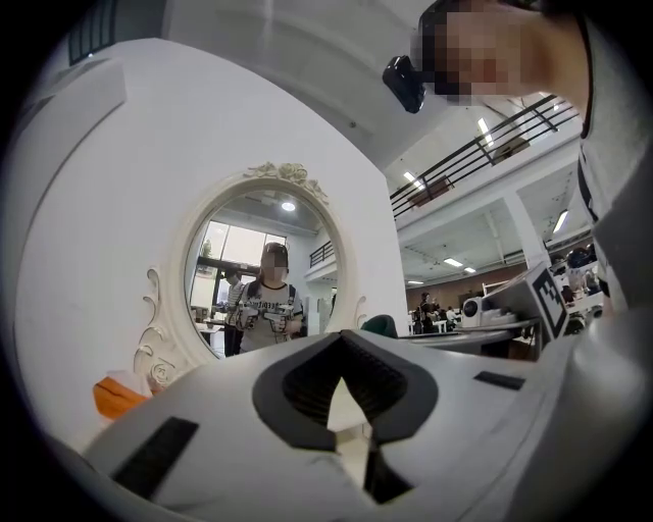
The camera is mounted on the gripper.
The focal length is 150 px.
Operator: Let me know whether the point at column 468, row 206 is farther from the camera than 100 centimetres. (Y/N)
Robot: Y.
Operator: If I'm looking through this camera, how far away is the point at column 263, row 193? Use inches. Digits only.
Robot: 17.4
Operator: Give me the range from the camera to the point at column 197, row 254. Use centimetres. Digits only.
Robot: 31.4
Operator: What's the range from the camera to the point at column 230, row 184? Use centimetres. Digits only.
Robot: 38.2
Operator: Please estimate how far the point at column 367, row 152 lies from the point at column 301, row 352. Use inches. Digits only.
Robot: 152.4
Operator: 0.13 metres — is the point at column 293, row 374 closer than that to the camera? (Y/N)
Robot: Y.
